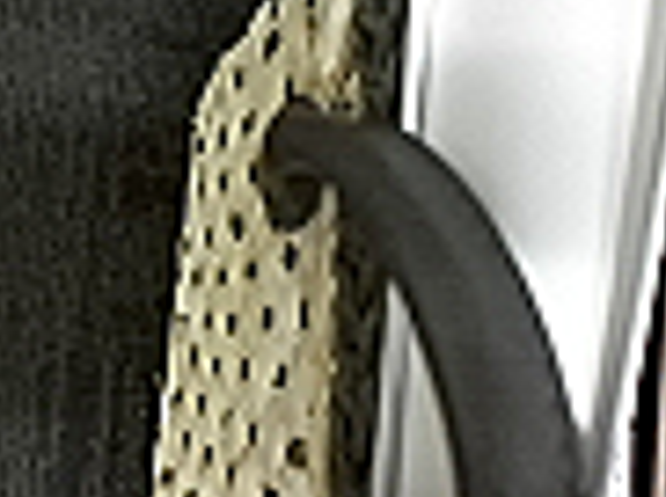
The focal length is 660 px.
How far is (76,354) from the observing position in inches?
10.09

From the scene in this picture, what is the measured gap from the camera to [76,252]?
26.1 cm

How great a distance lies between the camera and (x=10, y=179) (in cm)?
25.5

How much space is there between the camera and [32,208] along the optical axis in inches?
10.11

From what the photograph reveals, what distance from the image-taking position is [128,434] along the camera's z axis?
260 millimetres

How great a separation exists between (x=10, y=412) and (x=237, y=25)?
189 mm

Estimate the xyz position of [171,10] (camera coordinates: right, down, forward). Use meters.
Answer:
(-0.069, -0.102, 0.289)

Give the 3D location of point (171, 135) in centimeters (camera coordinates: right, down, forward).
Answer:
(-6.8, -4.8, 28.1)

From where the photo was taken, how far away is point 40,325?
253 mm

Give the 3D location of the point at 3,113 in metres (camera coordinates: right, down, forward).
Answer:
(-0.127, -0.052, 0.257)

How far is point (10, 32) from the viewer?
261 mm

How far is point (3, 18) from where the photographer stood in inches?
10.28

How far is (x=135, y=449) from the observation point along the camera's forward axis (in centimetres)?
26.1
